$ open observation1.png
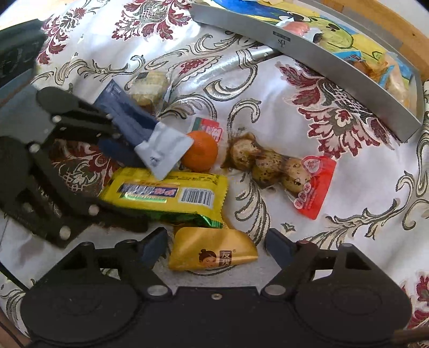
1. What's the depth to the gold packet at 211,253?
131 mm
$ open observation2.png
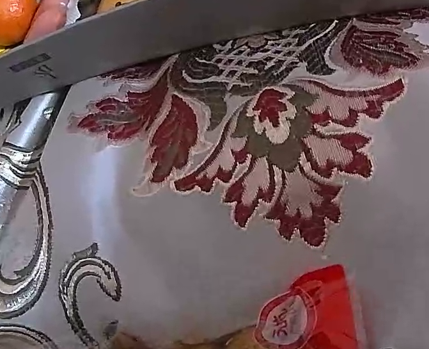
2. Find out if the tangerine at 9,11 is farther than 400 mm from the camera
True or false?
False
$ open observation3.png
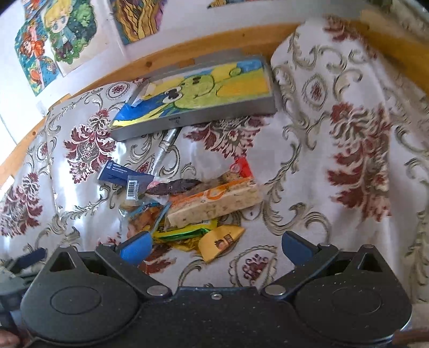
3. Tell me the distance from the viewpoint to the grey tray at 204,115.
339 mm
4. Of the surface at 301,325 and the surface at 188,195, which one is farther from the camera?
The surface at 188,195
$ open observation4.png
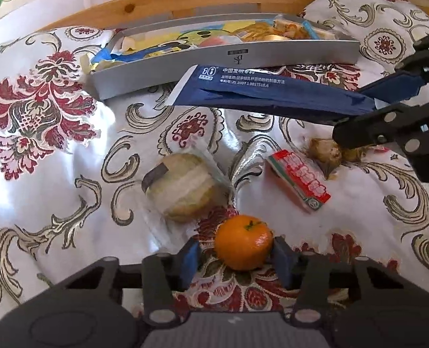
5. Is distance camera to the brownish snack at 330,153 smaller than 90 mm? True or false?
False
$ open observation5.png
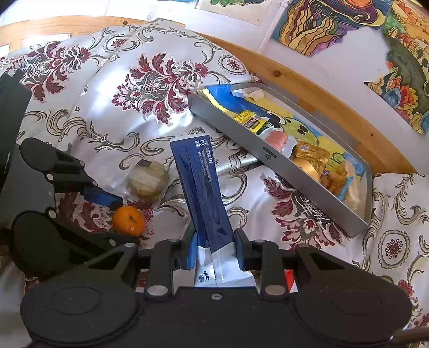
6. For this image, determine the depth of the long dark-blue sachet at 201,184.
141 mm
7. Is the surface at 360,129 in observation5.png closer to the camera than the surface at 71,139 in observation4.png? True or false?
False
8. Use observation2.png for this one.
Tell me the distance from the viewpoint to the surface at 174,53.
197 mm
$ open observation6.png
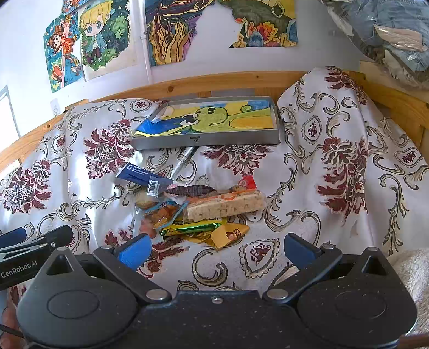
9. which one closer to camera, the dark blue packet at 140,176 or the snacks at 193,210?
The snacks
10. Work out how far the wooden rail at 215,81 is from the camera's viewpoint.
606 mm
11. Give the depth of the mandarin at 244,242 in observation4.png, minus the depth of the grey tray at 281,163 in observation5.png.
-130 mm
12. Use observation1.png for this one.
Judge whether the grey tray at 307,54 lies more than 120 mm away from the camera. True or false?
True
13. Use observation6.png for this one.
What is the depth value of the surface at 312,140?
401 mm
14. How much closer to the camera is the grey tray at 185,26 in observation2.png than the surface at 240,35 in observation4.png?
125 mm
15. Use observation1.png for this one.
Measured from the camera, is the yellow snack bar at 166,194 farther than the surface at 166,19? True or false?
False
